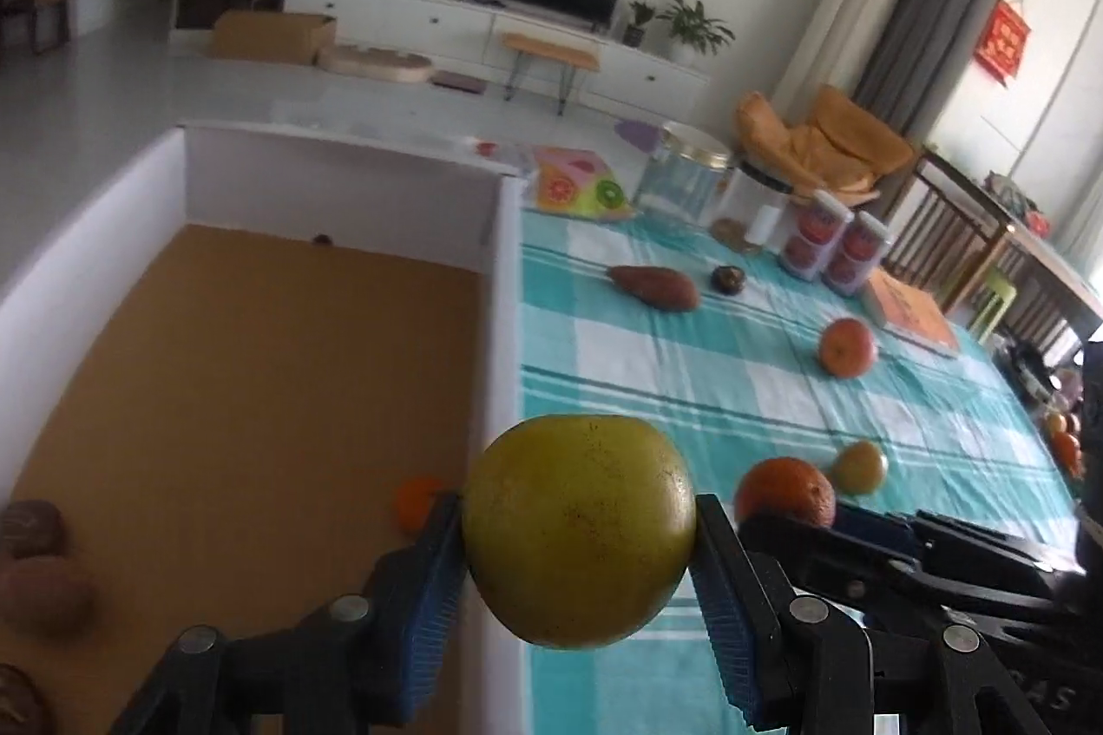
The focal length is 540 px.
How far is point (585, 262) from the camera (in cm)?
54.5
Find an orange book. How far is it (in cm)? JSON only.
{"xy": [907, 311], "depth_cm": 72.7}
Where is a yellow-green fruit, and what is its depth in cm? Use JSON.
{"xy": [579, 511], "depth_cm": 9.4}
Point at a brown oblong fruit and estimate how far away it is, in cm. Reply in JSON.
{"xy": [660, 288], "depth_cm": 51.1}
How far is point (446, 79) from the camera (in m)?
2.383
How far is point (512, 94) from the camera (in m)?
2.479
